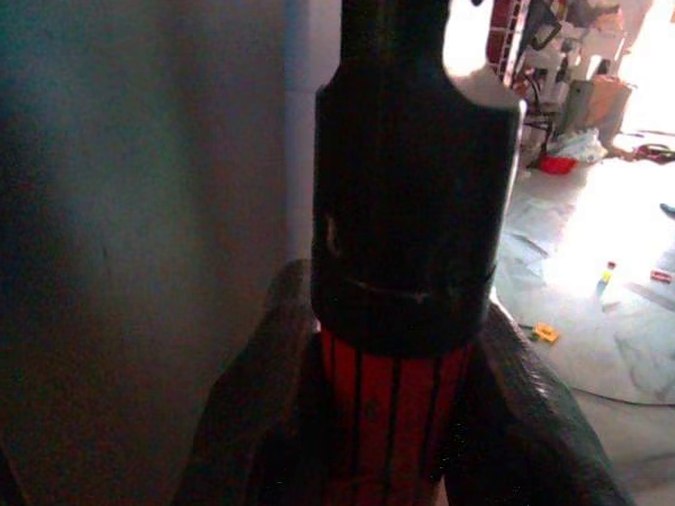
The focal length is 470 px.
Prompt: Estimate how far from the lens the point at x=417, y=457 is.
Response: about 6.9 centimeters

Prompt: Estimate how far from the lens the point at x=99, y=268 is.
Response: about 49.5 centimeters

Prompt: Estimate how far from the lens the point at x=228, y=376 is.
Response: about 6.3 centimeters

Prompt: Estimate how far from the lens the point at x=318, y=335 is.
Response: about 6.9 centimeters

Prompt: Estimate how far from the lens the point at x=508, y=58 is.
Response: about 71.4 centimeters

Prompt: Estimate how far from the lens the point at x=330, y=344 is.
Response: about 6.5 centimeters

